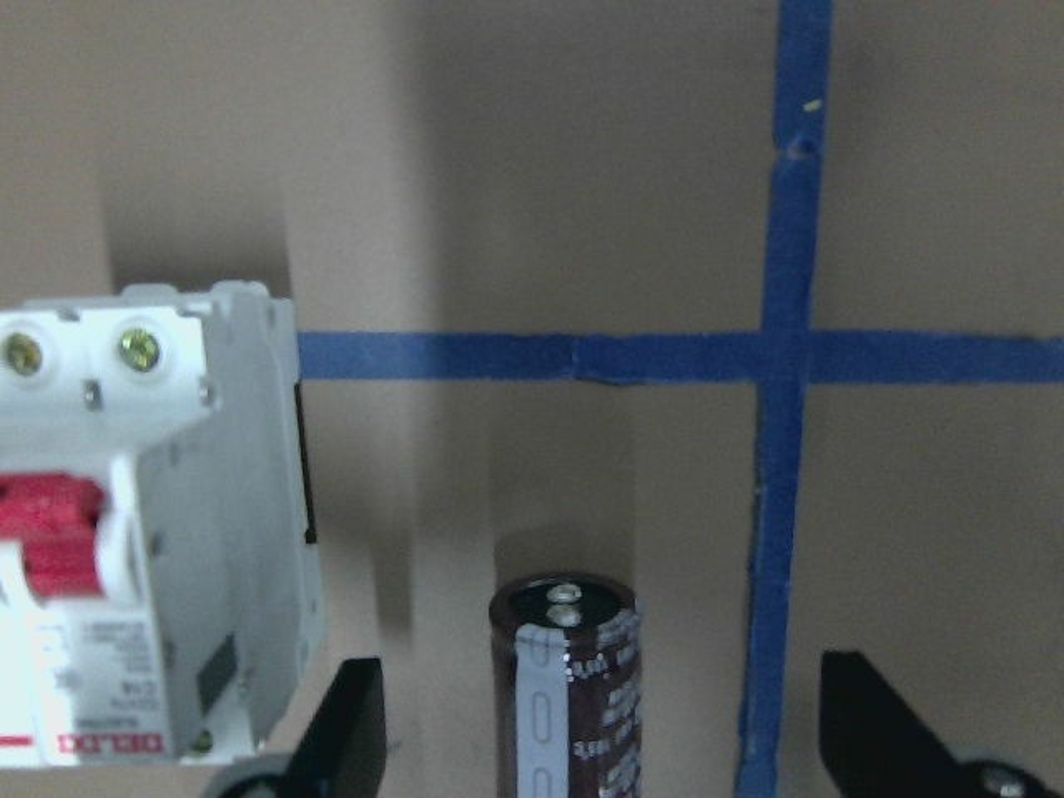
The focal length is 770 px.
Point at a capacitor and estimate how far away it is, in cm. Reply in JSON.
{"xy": [562, 627], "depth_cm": 14.5}
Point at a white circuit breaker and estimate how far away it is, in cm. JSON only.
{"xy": [163, 624], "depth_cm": 10.4}
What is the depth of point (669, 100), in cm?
14.9
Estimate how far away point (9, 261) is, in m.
0.16
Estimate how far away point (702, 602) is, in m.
0.17
